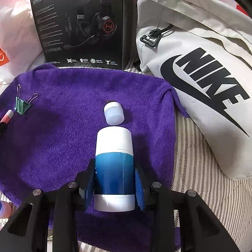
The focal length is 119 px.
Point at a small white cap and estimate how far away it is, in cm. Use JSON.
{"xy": [114, 113], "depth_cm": 13.8}
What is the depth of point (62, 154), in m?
0.134
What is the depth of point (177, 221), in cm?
8.9
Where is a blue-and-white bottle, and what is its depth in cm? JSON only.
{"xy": [114, 167], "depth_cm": 9.1}
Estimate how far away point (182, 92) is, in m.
0.131
